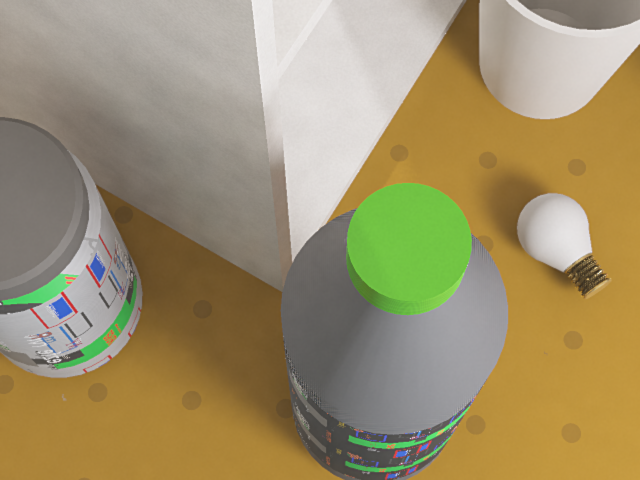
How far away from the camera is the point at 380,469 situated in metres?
0.433

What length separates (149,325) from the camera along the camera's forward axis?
1.640 feet

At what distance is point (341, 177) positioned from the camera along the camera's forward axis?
0.512 m

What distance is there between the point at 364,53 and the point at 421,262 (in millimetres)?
255

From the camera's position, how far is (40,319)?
0.408 meters

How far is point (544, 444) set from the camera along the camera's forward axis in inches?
19.07

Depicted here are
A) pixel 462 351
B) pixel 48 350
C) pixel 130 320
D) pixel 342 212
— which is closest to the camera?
pixel 462 351

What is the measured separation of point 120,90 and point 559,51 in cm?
16.7

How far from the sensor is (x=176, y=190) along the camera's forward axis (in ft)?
1.494

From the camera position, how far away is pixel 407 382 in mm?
329

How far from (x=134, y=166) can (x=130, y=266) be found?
0.040 m

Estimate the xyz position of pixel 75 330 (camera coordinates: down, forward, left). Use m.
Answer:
(0.032, 0.435, 0.088)

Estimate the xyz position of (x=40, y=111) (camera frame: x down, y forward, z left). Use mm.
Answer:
(-49, 464, 107)

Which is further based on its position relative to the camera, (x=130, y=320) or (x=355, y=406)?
(x=130, y=320)

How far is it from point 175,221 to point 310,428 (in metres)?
0.122

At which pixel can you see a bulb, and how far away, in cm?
(561, 240), 48.4 cm

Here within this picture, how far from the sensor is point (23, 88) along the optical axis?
448mm

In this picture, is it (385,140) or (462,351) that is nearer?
(462,351)
